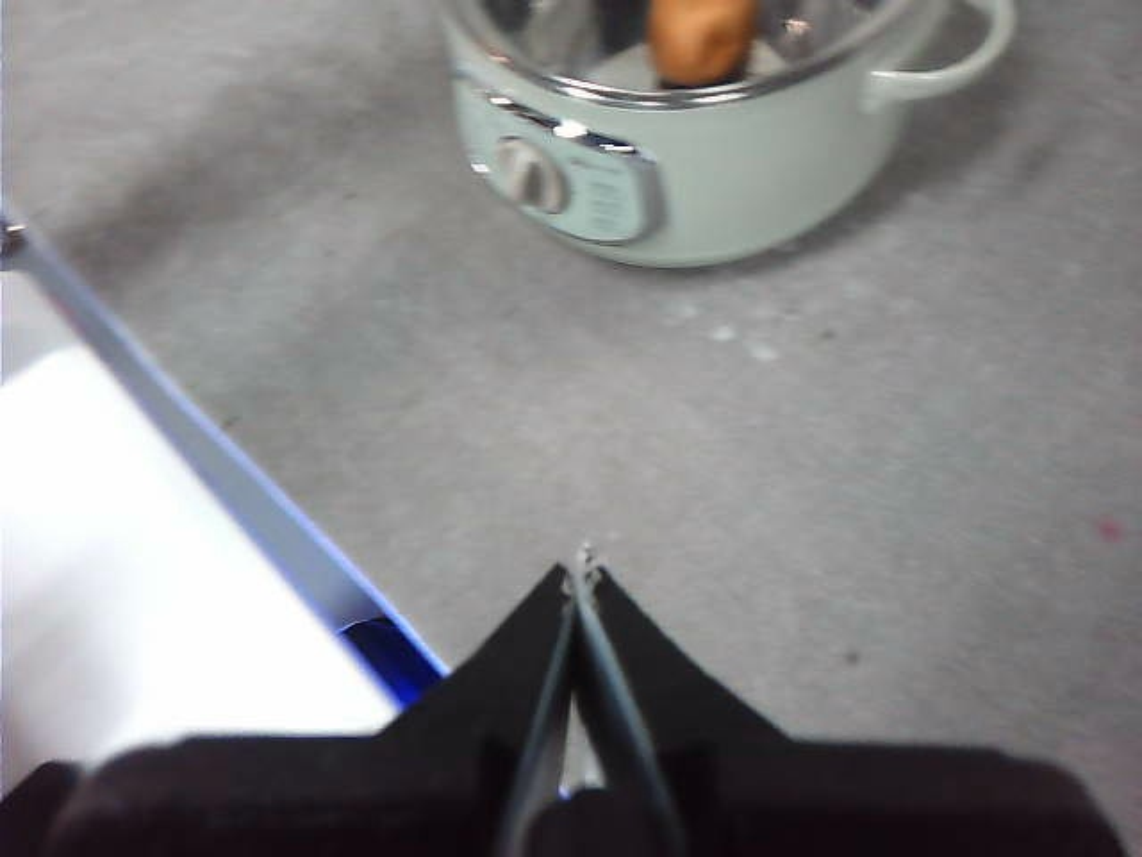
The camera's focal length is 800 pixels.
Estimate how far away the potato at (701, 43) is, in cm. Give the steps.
True size ≈ 5.2 cm
Endpoints: (646, 43), (750, 43)
Apparent size = 750 − 646 = 104 px
Distance from the camera = focal length × true size ÷ apparent size = 800 × 5.2 ÷ 104 = 40.0 cm
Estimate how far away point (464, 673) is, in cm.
9.2
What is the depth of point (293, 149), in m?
0.520
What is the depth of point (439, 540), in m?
0.407
